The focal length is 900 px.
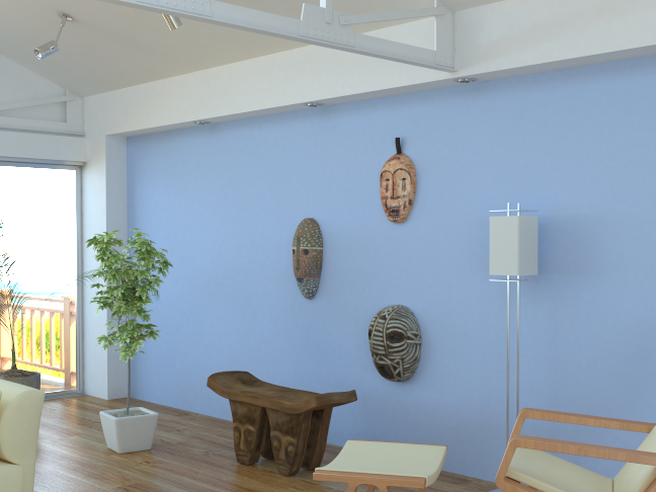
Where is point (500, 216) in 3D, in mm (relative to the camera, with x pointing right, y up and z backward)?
(934, 161, -4878)

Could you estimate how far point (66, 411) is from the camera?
6929 millimetres

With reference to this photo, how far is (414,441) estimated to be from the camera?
531 centimetres

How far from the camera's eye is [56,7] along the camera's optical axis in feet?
20.0

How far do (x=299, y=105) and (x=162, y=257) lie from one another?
1.32 meters

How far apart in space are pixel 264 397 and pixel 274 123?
2026 mm

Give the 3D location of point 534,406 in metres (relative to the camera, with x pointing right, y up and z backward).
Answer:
(1.09, -0.85, -4.73)

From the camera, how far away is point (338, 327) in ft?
18.9

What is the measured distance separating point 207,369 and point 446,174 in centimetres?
265

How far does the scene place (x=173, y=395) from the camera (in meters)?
7.10

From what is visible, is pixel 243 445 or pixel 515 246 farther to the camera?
pixel 243 445

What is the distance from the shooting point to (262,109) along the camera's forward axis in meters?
6.01

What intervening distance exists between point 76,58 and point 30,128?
832 millimetres

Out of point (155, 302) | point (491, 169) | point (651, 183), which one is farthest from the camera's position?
point (155, 302)

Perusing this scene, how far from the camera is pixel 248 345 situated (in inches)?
253

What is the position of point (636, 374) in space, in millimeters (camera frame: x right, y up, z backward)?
(1481, -616, -4321)

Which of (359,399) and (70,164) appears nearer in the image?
(359,399)

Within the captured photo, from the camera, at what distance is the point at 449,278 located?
16.8 feet

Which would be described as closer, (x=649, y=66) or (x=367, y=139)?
(x=649, y=66)

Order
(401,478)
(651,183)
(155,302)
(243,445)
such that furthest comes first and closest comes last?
(155,302)
(243,445)
(651,183)
(401,478)

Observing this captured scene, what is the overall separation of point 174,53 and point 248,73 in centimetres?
61

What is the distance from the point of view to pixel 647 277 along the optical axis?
428 cm

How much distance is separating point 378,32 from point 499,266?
160 cm
